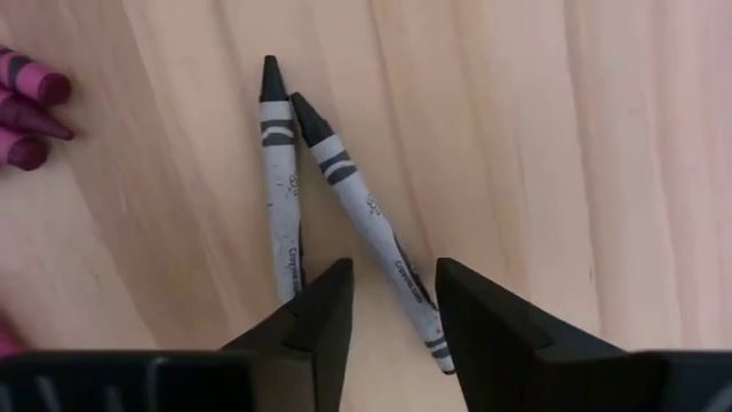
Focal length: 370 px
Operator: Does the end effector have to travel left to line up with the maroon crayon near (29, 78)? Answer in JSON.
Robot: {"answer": true}
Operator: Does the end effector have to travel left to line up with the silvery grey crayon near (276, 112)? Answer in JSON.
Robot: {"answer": true}
